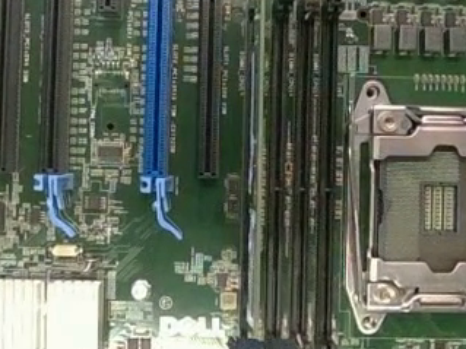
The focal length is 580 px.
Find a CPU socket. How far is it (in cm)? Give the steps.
Position in the image: (443, 235)
Edge pixels: (444, 108), (444, 311)
Size in the image = 311 - 108 = 203 px
True size ≈ 8.4 cm
Depth = focal length * true size / size in the image = 580 * 8.4 / 203 = 24.0 cm
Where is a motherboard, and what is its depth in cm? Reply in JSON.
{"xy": [303, 92], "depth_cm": 23.9}
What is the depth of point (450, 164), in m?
0.238
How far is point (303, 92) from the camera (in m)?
0.239
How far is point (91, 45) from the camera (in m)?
0.238
